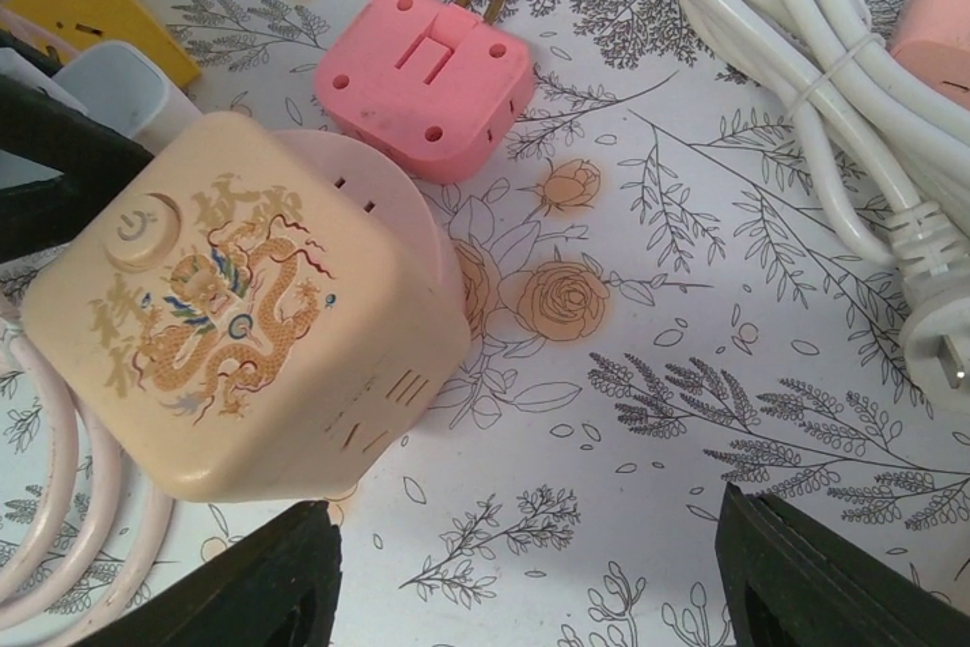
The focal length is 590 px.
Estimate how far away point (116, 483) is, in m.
0.180
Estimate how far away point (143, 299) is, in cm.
9.9
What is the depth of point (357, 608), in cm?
16.6
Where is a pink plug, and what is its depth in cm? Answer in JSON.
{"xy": [423, 82], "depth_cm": 19.1}
